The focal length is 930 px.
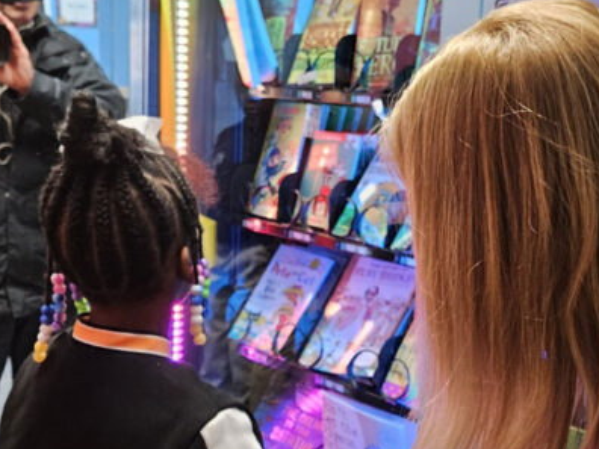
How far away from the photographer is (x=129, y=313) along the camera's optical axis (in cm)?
150

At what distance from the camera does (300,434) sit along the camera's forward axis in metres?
2.44

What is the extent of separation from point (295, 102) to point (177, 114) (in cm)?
32

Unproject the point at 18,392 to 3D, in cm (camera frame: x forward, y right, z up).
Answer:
(158, -47, -28)

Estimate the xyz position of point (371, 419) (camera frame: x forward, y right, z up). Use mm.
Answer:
(2152, 168, -456)

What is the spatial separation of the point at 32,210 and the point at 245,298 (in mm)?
614

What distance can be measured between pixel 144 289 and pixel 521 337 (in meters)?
0.78

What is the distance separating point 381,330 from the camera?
2.13 metres

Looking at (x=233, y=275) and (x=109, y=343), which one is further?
(x=233, y=275)

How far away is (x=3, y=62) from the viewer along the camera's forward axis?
7.74ft

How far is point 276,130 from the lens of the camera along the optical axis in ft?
8.31

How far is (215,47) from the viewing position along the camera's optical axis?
8.43 ft

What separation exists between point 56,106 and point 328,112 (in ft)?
2.32

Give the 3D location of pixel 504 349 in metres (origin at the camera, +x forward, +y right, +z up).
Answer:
(0.88, 0.20, -0.12)

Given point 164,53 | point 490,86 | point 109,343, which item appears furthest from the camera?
point 164,53

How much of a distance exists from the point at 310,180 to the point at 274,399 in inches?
25.9

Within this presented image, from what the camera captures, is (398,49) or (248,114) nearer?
(398,49)

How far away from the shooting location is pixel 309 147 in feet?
7.78

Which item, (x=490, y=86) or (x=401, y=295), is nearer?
(x=490, y=86)

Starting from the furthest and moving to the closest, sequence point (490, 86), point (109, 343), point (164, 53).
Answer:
1. point (164, 53)
2. point (109, 343)
3. point (490, 86)

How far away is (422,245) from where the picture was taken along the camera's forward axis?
924 millimetres

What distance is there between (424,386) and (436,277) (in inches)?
7.2

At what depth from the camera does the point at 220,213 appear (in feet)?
8.47
